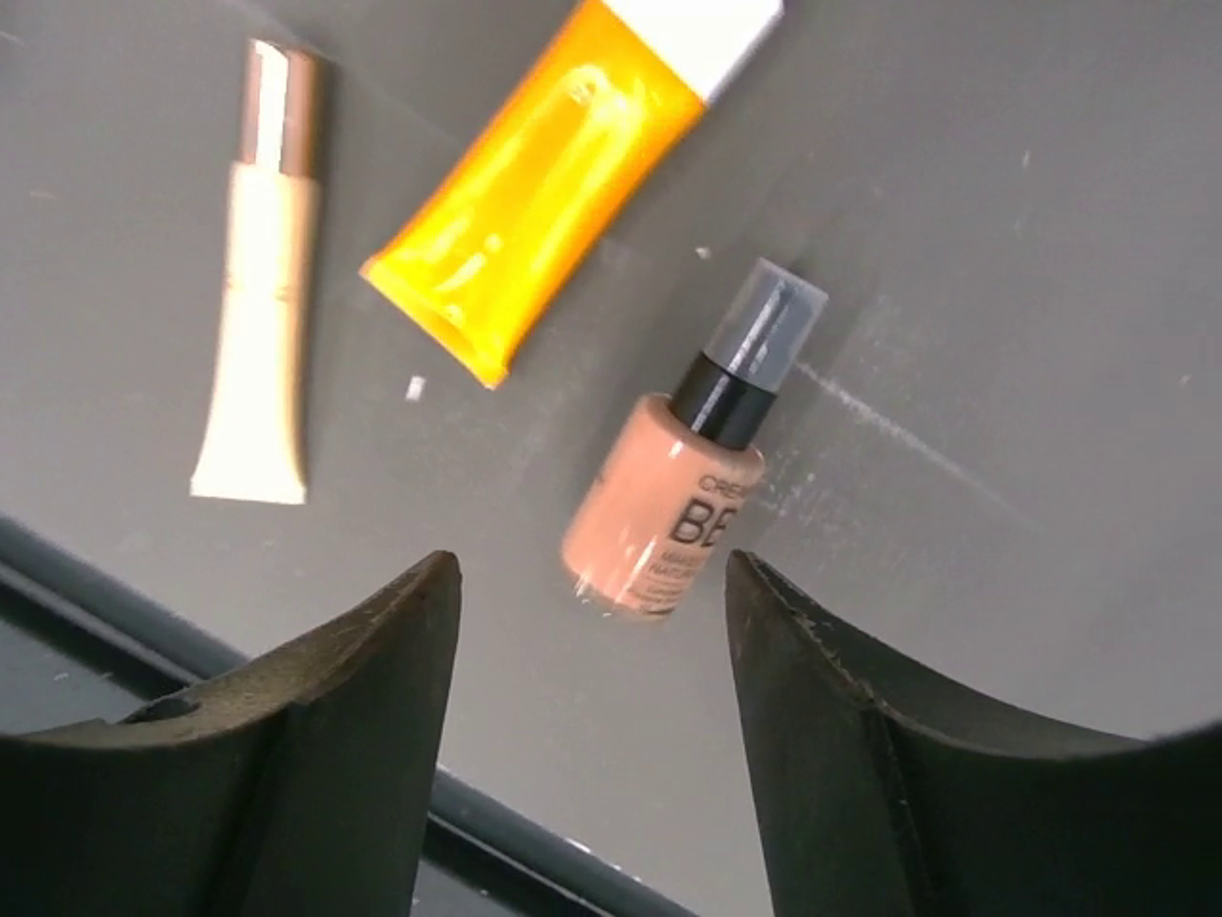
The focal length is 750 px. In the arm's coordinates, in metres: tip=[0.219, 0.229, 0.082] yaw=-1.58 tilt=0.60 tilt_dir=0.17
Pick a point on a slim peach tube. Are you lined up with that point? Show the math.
Slim peach tube: pixel (258, 287)
Where the gripper would land, going straight down: (613, 501)
Offset right in the image: about -0.098 m
Offset up in the image: about 0.050 m
Image right, in the arm's axes = (cos(yaw), sin(yaw)) = (cos(-1.58), sin(-1.58)) = (-0.009, -1.000)
Image up, in the arm's axes = (-sin(yaw), cos(yaw)) = (1.000, -0.009)
Move = offset right * image right + offset up * image up = -0.098 * (-0.009, -1.000) + 0.050 * (1.000, -0.009) = (0.051, 0.098) m
Goal = tip + move = (0.219, 0.229) + (0.051, 0.098) = (0.270, 0.327) m
Length of the move = sqrt(0.051^2 + 0.098^2) = 0.110 m
Lined up (within 0.02 m)? 0.110 >= 0.02, so no
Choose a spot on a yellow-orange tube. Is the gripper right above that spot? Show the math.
Yellow-orange tube: pixel (545, 182)
Where the gripper would land, going straight down: (613, 501)
Offset right in the image: about -0.020 m
Offset up in the image: about 0.076 m
Image right, in the arm's axes = (cos(yaw), sin(yaw)) = (cos(-1.58), sin(-1.58)) = (-0.009, -1.000)
Image up, in the arm's axes = (-sin(yaw), cos(yaw)) = (1.000, -0.009)
Move = offset right * image right + offset up * image up = -0.020 * (-0.009, -1.000) + 0.076 * (1.000, -0.009) = (0.076, 0.019) m
Goal = tip + move = (0.219, 0.229) + (0.076, 0.019) = (0.295, 0.248) m
Length of the move = sqrt(0.076^2 + 0.019^2) = 0.078 m
Lined up (within 0.02 m)? 0.078 >= 0.02, so no
